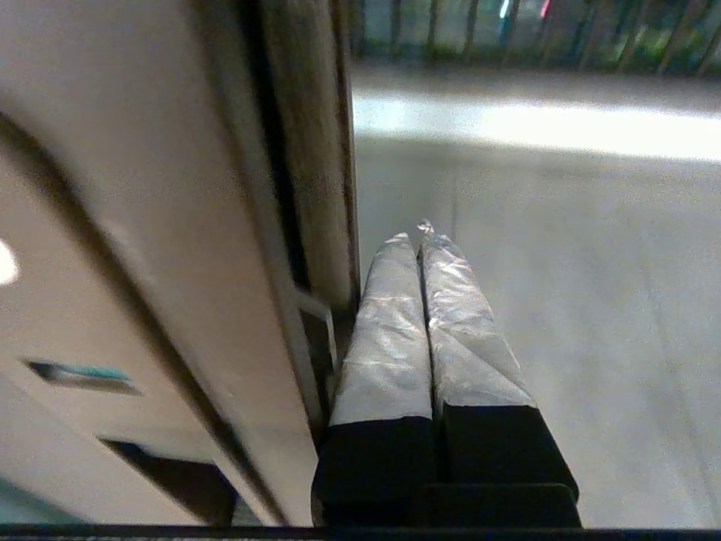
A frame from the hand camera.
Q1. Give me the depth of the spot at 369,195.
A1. 171.0 centimetres.

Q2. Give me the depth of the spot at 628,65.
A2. 172.9 centimetres.

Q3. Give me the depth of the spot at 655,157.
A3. 175.7 centimetres.

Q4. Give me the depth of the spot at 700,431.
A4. 118.0 centimetres.

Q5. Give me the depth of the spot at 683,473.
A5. 112.7 centimetres.

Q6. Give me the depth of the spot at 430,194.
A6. 171.7 centimetres.

